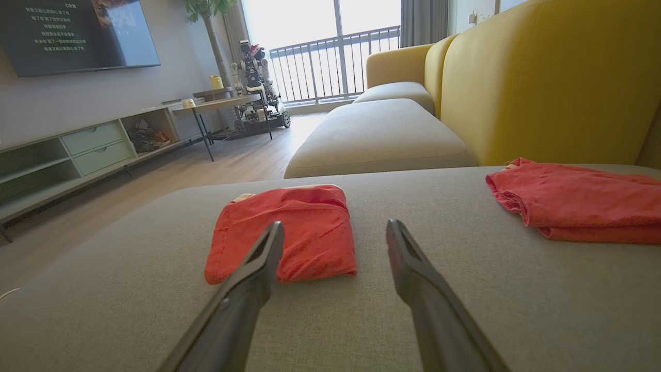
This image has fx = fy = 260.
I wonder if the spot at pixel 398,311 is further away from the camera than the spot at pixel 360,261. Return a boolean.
false
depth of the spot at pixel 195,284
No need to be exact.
roughly 30cm
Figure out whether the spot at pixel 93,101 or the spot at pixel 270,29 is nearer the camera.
the spot at pixel 93,101
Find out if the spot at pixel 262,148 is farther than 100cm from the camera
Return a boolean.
true
